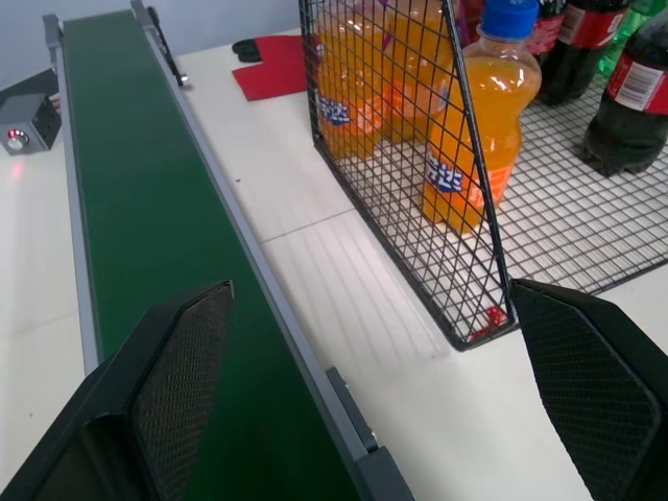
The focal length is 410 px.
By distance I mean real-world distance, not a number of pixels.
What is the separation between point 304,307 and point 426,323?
0.272 feet

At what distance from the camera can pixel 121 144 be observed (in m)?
0.298

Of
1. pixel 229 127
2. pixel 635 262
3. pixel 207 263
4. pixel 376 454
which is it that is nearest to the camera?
pixel 376 454

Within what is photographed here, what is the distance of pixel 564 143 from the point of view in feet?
1.289

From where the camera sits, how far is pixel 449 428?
0.742 ft

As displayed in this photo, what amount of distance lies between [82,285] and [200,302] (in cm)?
16.7

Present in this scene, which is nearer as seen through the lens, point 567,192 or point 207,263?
point 207,263

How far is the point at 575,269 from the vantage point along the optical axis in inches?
11.50

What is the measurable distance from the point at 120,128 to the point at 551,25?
0.369 m

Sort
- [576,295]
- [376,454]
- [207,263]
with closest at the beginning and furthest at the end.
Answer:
[576,295], [376,454], [207,263]

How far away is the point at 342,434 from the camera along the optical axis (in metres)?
0.157

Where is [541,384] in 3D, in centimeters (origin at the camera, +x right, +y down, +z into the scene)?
(4.5, 2.8, 9.0)

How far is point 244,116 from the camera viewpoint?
1.459 feet

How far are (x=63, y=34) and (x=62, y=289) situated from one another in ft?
1.078

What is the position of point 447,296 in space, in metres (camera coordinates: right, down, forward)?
(0.077, 0.028, 0.283)

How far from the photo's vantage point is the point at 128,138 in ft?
0.995

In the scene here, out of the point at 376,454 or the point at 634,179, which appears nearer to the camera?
the point at 376,454

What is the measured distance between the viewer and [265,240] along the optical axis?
0.325 m

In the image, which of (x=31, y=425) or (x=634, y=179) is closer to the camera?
(x=31, y=425)

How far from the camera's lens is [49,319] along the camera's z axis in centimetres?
28.7

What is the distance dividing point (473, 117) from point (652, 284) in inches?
8.33

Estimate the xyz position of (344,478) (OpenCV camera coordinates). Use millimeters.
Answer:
(3, 80, 147)

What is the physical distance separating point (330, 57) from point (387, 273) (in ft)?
0.571
